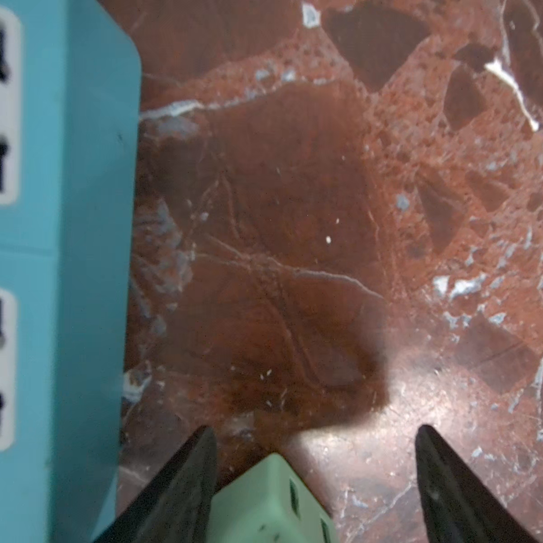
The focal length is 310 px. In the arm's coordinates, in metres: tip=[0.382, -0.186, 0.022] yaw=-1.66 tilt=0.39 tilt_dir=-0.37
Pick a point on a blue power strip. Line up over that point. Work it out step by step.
Blue power strip: pixel (45, 247)
Spot straight below the gripper: (309, 421)
Error right in the image: about -0.057 m
Error up in the image: about 0.058 m
Image right, in the arm's axes = (cos(yaw), sin(yaw)) = (cos(-1.66), sin(-1.66)) = (-0.089, -0.996)
Image up, in the arm's axes = (-sin(yaw), cos(yaw)) = (0.996, -0.089)
Move = error right * image right + error up * image up = -0.057 * (-0.089, -0.996) + 0.058 * (0.996, -0.089) = (0.063, 0.052) m
New position = tip + move = (0.382, -0.186) + (0.063, 0.052) = (0.445, -0.134) m
Distance to move = sqrt(0.063^2 + 0.052^2) = 0.082 m
Already lined up (within 0.02 m)? 0.082 >= 0.02, so no
